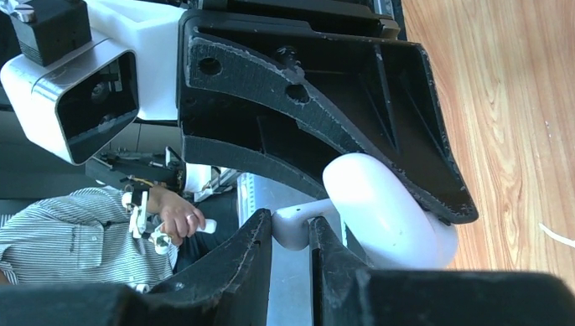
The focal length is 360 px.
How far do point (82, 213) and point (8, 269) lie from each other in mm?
244

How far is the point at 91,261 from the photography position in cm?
102.7

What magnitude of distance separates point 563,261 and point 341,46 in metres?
0.22

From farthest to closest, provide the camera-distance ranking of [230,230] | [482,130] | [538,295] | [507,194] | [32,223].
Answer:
[32,223] → [230,230] → [482,130] → [507,194] → [538,295]

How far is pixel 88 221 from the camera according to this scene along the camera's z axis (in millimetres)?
1138

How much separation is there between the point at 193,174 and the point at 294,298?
61.3cm

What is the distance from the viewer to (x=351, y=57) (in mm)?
151

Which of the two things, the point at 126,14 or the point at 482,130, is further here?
the point at 482,130

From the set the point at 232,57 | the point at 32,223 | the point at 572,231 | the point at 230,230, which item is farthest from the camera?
the point at 32,223

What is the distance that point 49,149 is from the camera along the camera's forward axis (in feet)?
0.48

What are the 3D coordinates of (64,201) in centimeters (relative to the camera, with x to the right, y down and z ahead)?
(-70.4, 12.3, 116.1)

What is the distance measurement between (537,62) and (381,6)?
214 millimetres

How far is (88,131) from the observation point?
0.15 metres

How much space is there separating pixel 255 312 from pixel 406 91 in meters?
0.11

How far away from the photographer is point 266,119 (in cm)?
17.4

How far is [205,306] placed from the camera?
0.198ft

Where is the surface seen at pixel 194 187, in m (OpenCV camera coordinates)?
(-0.278, 0.074, 1.098)

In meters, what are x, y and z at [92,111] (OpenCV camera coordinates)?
(-0.078, -0.020, 0.148)

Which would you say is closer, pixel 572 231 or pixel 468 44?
pixel 572 231

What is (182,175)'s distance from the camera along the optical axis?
112.4 cm

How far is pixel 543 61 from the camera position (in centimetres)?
25.8

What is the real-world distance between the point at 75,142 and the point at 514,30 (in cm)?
31.3

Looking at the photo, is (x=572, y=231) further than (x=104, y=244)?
No
